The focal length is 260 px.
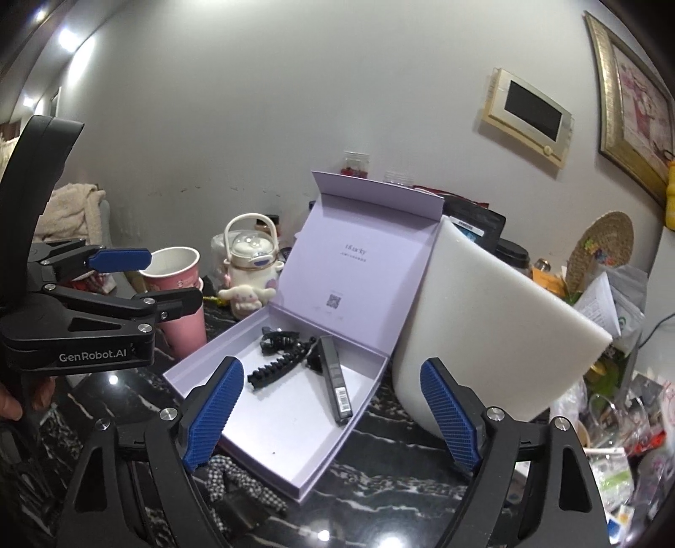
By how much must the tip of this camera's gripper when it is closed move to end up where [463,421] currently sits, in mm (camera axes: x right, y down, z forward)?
(45, 10, -55)

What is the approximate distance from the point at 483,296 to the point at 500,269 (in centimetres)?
3.4

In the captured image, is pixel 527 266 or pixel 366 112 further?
pixel 366 112

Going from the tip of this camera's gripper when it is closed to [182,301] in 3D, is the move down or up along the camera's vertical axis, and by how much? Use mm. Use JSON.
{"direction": "up", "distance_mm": 28}

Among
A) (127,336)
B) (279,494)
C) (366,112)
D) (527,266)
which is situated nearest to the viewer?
(127,336)

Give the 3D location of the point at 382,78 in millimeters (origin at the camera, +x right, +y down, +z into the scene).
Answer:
(108, -463, 428)

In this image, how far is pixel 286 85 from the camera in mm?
479

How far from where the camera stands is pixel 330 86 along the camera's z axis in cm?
46.3

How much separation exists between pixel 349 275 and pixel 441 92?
0.459 meters

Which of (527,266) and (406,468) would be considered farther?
(527,266)

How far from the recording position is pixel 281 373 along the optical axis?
363 millimetres

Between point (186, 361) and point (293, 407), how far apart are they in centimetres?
16.0

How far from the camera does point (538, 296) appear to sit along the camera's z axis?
172 mm

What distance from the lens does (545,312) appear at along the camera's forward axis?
0.551 ft

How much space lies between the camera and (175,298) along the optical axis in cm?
13.8

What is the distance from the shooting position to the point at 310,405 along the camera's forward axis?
1.088 ft

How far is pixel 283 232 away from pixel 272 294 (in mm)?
297

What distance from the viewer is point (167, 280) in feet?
0.855

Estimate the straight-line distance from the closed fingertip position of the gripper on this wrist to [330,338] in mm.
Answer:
231

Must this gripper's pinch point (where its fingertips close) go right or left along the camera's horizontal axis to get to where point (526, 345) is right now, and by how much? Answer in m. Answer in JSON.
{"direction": "right", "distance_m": 0.181}

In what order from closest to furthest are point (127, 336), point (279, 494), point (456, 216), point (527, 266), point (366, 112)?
point (127, 336) < point (279, 494) < point (456, 216) < point (527, 266) < point (366, 112)

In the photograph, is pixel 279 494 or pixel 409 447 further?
pixel 409 447

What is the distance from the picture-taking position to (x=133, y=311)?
0.101 meters

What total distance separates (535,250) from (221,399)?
0.702 meters

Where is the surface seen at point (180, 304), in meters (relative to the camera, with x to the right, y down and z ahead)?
(-0.092, 0.010, 0.137)

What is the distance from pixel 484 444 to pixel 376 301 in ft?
1.037

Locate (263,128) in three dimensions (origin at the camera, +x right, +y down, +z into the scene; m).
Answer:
(-0.174, -0.399, 0.545)
